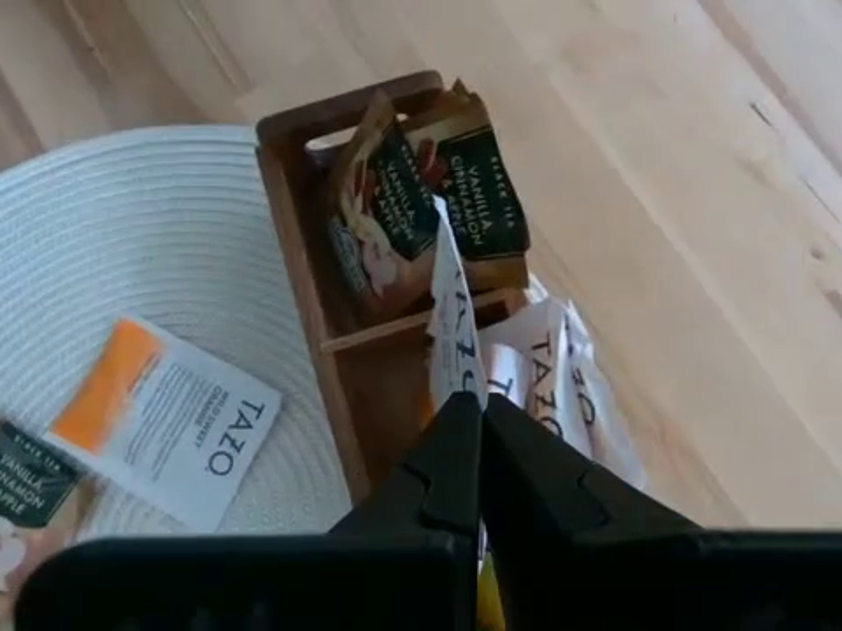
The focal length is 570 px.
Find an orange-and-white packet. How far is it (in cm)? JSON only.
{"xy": [165, 421], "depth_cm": 23.9}
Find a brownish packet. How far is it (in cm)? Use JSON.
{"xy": [379, 200], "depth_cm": 20.1}
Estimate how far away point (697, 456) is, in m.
0.241
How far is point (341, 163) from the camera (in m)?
0.211
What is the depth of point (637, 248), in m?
0.258
